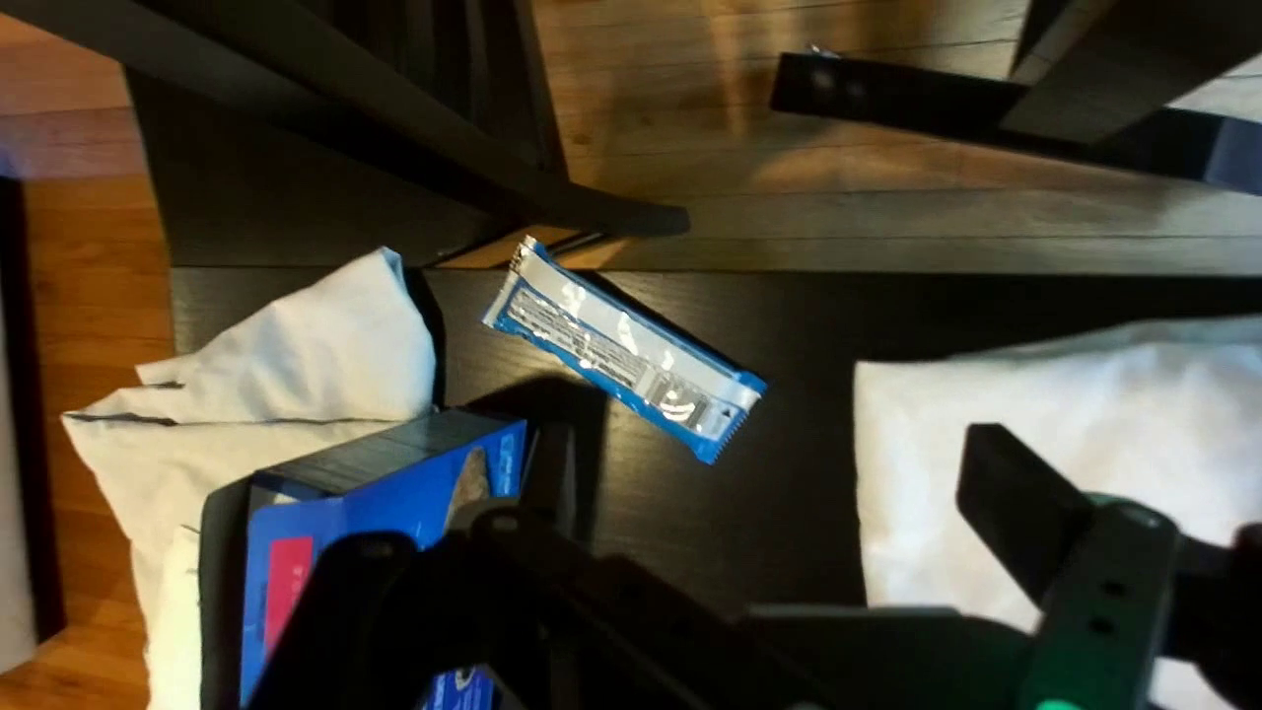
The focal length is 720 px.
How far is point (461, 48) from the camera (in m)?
0.547
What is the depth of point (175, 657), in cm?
44.1
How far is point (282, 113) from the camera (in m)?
0.315
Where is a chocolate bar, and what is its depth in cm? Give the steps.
Pixel: (623, 352)
Endpoints: (506, 277), (740, 425)
Size in pixels = √((740 − 506)² + (425 − 277)²) = 277 px
Real size ≈ 14.3 cm
Depth = focal length × real size ÷ size in pixels = 720 × 14.3 ÷ 277 = 37.2 cm
